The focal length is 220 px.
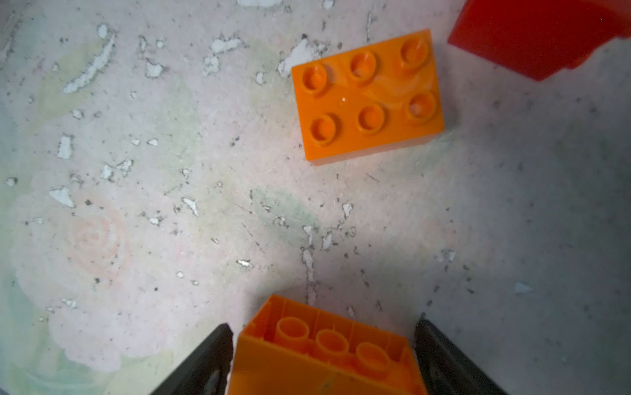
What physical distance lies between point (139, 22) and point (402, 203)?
0.485ft

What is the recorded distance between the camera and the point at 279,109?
10.0cm

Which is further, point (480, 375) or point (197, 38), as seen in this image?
point (197, 38)

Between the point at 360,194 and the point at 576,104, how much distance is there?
0.086m

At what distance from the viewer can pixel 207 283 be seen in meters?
0.110

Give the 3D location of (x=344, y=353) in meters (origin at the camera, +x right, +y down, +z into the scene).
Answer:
(0.009, 0.050, 0.079)

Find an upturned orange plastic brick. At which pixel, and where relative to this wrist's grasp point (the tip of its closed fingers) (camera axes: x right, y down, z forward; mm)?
(325,359), offset (2, -1, -18)

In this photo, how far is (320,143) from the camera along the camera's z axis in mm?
75

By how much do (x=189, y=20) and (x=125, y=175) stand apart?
7.7cm

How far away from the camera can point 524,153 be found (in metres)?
0.087

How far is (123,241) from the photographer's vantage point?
0.115 m

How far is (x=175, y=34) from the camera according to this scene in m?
0.105

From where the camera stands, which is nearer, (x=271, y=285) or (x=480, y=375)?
(x=480, y=375)

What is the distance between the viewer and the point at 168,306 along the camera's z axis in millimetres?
114

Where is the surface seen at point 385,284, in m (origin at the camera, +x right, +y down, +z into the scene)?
(0.029, 0.032, 0.097)

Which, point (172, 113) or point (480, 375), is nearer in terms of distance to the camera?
point (480, 375)

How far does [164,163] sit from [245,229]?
52 mm

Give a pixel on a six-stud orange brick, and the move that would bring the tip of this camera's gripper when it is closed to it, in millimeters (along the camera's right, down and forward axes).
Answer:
[369, 99], offset (17, -84, -20)

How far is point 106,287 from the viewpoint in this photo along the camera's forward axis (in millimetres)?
119
